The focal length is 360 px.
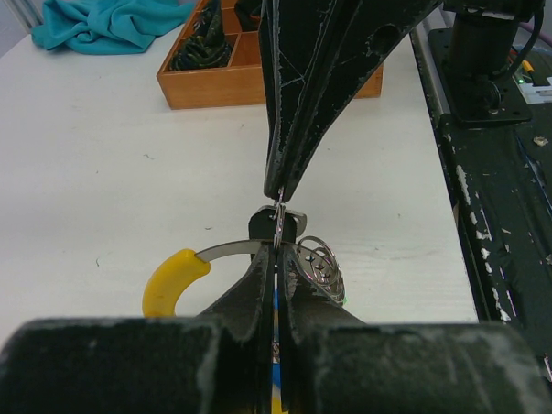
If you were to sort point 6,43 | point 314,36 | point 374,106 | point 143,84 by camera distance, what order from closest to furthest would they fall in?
1. point 314,36
2. point 374,106
3. point 143,84
4. point 6,43

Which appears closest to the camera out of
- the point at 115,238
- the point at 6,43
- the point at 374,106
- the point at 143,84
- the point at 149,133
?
the point at 115,238

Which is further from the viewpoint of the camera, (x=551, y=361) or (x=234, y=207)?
(x=234, y=207)

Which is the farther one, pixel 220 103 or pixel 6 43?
pixel 6 43

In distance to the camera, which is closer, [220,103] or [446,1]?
[446,1]

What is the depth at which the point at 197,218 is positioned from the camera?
33.3cm

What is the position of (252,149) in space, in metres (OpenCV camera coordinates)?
(-0.025, -0.061, 0.384)

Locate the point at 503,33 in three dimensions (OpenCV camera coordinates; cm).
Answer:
(22.3, -17.0, 34.1)

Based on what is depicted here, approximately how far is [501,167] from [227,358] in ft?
1.149

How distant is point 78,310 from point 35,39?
59.3 cm

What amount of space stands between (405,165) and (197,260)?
252 mm

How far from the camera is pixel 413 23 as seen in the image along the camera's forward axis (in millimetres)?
96

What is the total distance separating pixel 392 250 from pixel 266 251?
7.02 inches

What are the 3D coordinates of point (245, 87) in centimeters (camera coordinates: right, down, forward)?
(-3.5, -13.9, 41.6)

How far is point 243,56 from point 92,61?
0.287 metres

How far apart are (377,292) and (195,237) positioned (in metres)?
0.162

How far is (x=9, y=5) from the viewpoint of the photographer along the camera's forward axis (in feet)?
2.257

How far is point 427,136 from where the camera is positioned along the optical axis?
1.180 ft

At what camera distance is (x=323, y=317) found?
77mm

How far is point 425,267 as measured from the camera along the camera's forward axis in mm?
269

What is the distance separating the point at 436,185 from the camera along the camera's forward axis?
31.8 centimetres

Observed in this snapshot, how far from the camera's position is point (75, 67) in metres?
0.574

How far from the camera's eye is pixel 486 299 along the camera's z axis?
24.8 cm
